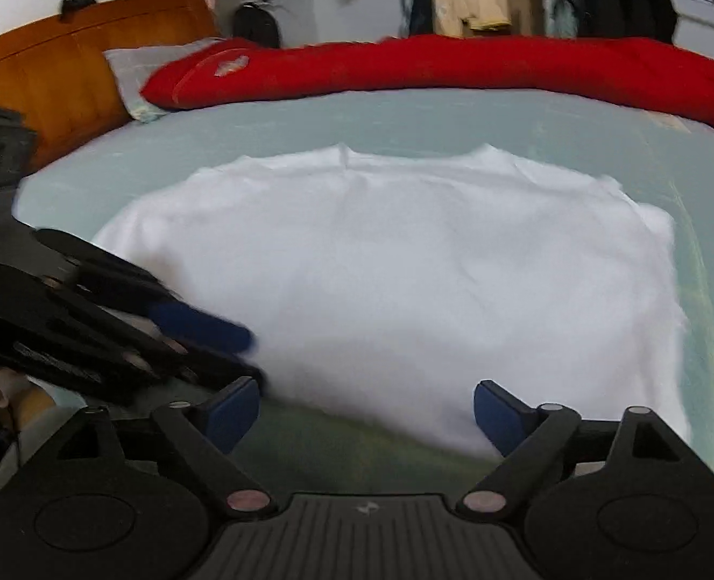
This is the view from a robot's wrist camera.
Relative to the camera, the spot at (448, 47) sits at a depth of 76.7 cm.
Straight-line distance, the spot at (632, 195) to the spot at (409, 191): 21.7 cm.
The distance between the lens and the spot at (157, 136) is 82.5 cm.
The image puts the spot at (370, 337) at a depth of 19.3 cm.
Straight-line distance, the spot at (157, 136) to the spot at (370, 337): 88.9 cm.
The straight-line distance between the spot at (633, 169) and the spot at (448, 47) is 60.0 cm.
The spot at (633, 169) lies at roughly 34.7 cm from the camera.
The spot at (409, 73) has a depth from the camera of 79.3 cm.
